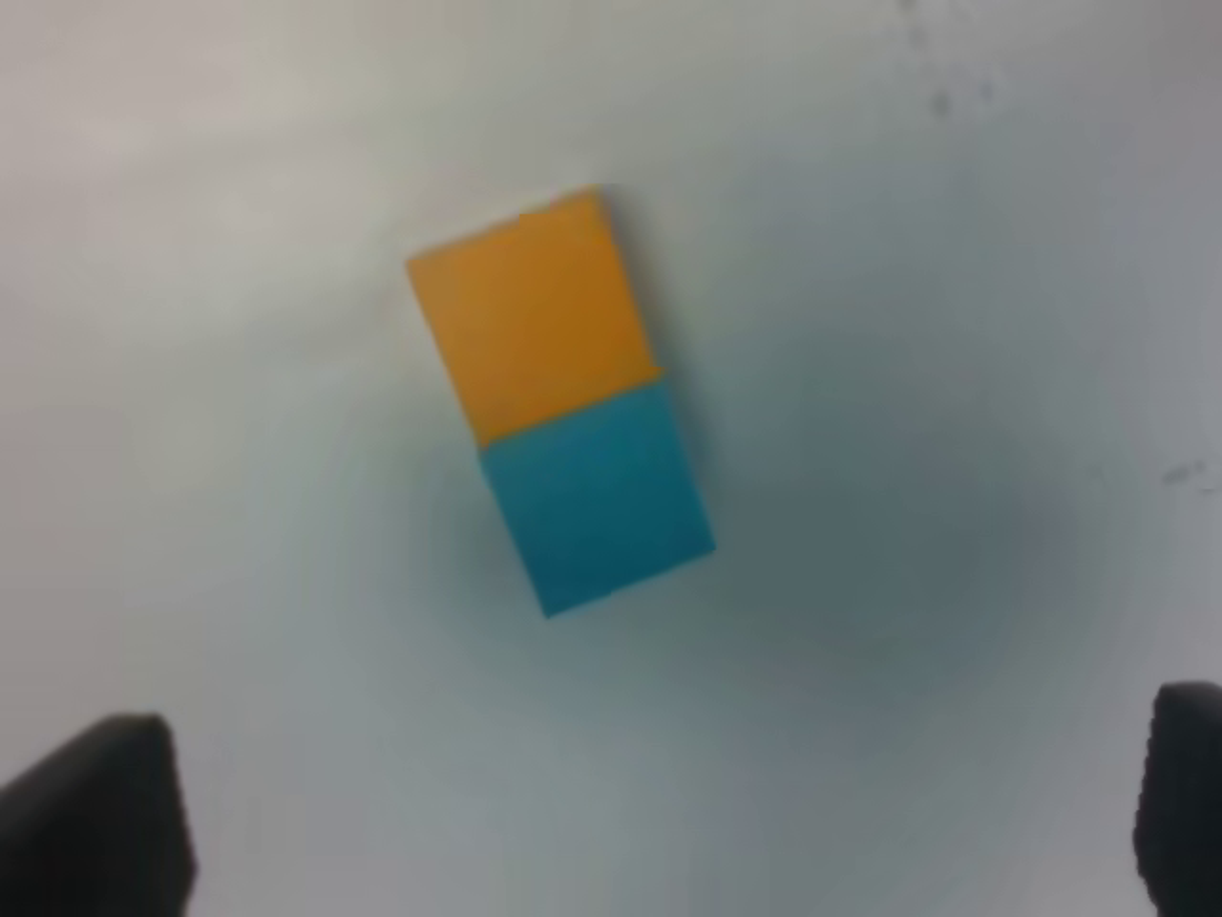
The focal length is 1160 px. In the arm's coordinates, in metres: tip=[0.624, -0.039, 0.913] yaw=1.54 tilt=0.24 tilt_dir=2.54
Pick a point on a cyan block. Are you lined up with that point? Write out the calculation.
Cyan block: at (548, 476)
Going straight down, the gripper lands at: (525, 475)
Gap right in the image ≈ 0.005 m
Gap up in the image ≈ 0.000 m
Image right, in the arm's axes = (cos(yaw), sin(yaw)) = (cos(1.54), sin(1.54)) = (0.031, 1.000)
Image up, in the arm's axes = (-sin(yaw), cos(yaw)) = (-1.000, 0.031)
Move = gap right × image right + gap up × image up = 0.005 × (0.031, 1.000) + 0.000 × (-1.000, 0.031) = (0.000, 0.005) m
New position = tip + move = (0.624, -0.039) + (0.000, 0.005) = (0.624, -0.034) m
Length of the move = √(0.000² + 0.005²) = 0.005 m
Lined up (within 0.02 m)? 0.005 < 0.02, so yes
